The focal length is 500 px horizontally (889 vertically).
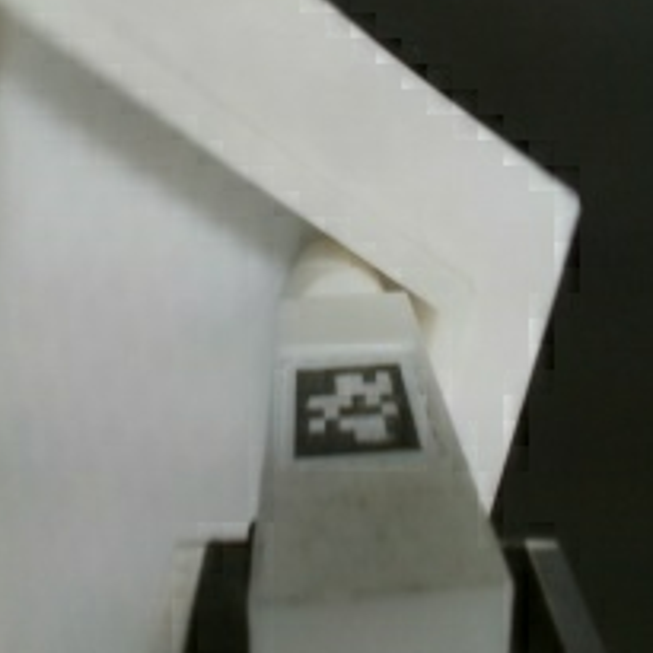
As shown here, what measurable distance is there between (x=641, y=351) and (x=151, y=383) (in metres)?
0.154

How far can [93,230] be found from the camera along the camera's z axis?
0.143 m

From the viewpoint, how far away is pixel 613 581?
0.175m

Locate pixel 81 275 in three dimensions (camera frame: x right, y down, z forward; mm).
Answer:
(-70, -8, 145)

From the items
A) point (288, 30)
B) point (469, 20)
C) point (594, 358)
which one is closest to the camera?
point (288, 30)

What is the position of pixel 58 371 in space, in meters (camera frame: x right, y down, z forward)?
(-0.079, 0.007, 0.150)

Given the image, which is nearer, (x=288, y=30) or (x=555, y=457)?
(x=288, y=30)

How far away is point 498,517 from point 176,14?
0.131 m

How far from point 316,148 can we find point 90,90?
66 millimetres

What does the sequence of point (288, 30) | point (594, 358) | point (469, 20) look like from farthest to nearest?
point (594, 358)
point (469, 20)
point (288, 30)

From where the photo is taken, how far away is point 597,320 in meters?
0.158

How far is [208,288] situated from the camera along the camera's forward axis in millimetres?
148

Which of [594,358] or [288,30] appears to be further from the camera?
[594,358]

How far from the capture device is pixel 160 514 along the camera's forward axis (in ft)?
0.525

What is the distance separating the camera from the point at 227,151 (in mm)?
115

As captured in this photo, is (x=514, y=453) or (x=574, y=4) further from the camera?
(x=514, y=453)

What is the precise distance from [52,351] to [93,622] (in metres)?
0.053

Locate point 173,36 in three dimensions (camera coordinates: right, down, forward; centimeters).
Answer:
(-3.3, -3.6, 11.0)

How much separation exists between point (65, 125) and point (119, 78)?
0.037 m

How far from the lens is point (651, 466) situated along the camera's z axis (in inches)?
6.62

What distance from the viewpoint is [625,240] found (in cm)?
15.4

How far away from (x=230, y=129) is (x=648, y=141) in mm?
122

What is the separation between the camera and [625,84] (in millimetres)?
145
